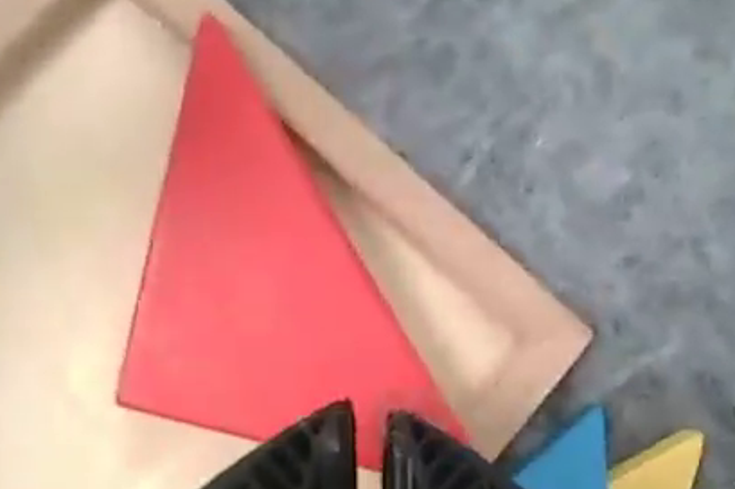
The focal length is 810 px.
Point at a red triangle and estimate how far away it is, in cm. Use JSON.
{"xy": [259, 292], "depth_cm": 14.2}
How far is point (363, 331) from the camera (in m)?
0.144
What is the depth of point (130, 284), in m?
0.151
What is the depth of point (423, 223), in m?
0.154
